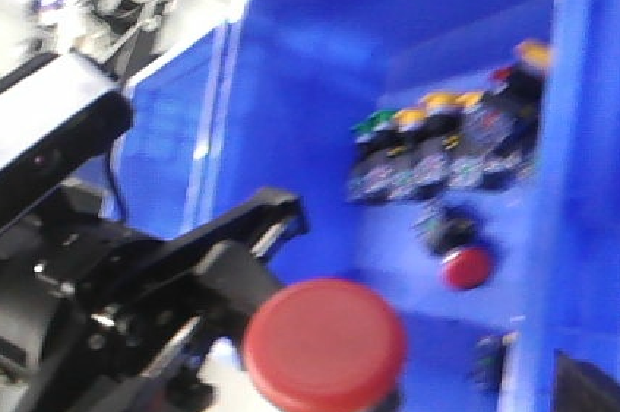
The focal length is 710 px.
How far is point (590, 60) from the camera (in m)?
0.274
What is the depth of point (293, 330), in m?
0.171
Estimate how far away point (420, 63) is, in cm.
64.3
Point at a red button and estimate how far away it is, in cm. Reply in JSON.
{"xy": [326, 341], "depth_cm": 16.8}
